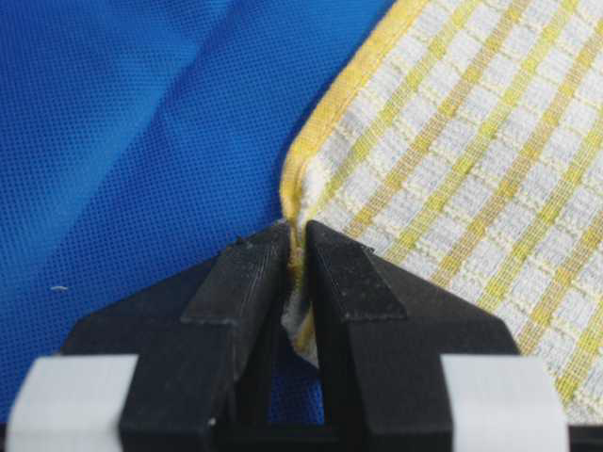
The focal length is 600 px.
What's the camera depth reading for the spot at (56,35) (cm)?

16.4

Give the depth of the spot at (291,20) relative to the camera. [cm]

16.9

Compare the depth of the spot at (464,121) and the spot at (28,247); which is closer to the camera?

spot at (28,247)

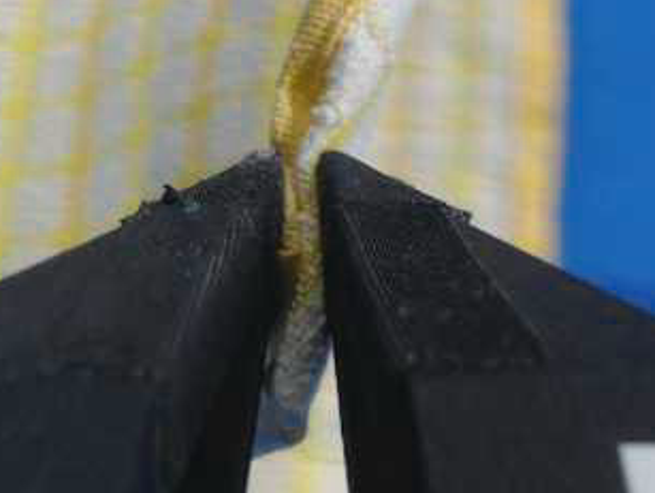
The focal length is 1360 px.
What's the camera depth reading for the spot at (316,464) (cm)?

23.0

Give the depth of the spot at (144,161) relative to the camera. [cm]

23.8

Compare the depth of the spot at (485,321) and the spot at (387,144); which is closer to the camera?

spot at (485,321)

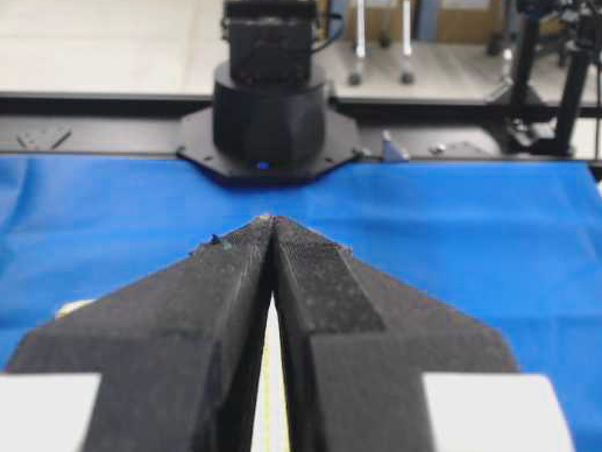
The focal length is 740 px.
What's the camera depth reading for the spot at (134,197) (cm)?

72.8

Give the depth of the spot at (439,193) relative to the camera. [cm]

75.5

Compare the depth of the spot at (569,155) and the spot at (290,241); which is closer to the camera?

spot at (290,241)

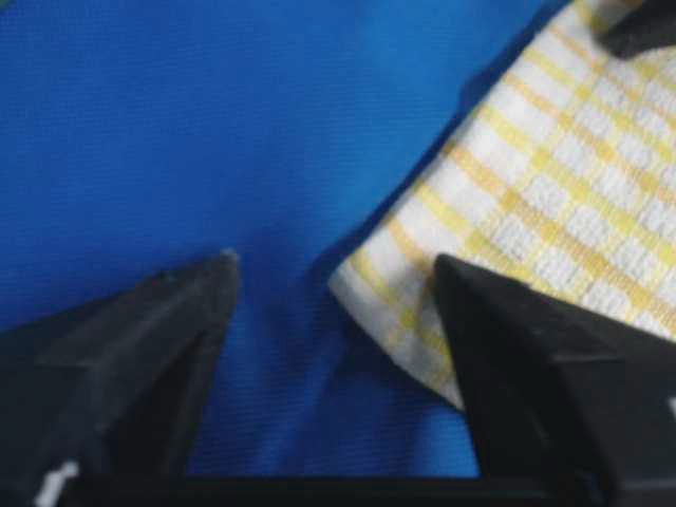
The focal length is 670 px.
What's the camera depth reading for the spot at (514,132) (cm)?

17.1

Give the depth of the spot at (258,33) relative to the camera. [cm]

17.3

